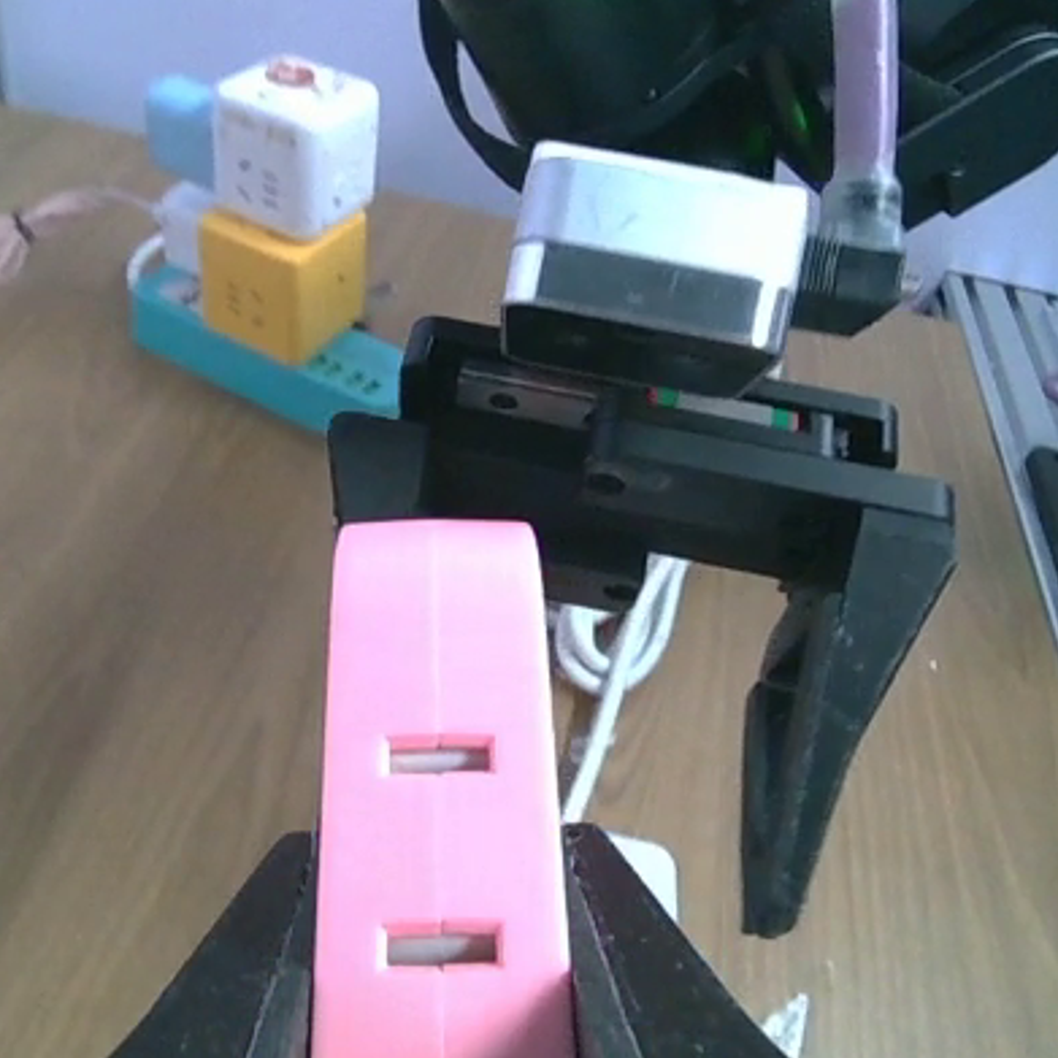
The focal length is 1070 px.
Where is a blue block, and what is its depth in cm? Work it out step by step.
Location: (179, 101)
Edge pixels: (179, 77), (179, 177)
Size in pixels = 177 − 77 = 100 px
True size ≈ 4.4 cm
Distance from the camera = focal length × true size / size in pixels = 1070 × 4.4 / 100 = 47.1 cm
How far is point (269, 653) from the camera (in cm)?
42.2
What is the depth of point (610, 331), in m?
0.156
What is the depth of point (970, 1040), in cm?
34.5
